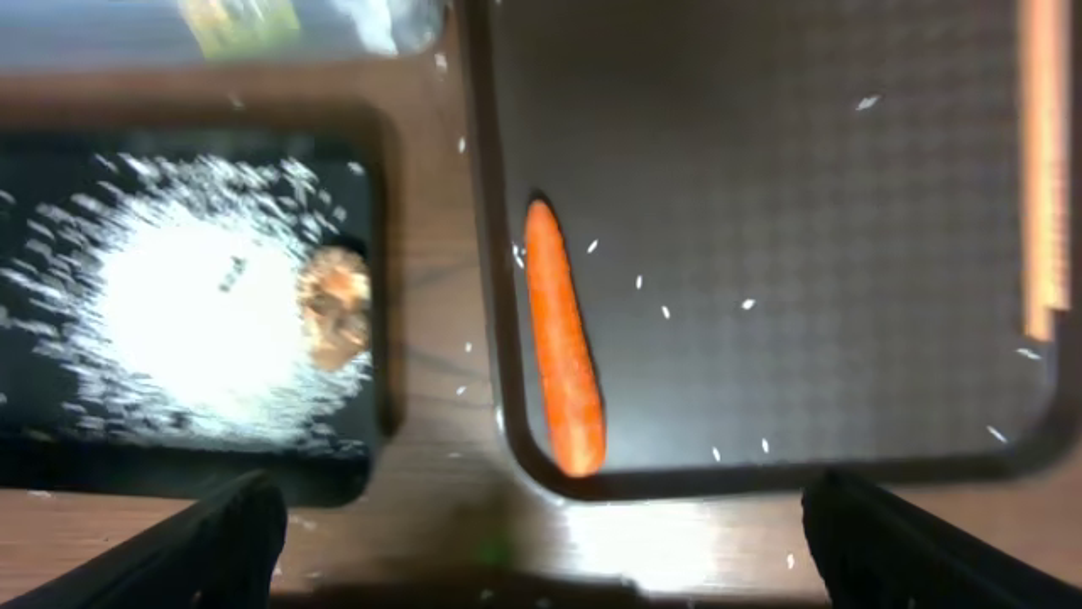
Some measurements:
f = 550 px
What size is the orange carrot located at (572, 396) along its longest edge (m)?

0.149

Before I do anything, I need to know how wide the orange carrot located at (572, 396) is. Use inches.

0.9

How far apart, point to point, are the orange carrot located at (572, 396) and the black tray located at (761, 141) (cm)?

16.1

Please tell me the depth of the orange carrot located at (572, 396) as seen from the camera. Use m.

0.289

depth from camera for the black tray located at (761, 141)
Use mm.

274

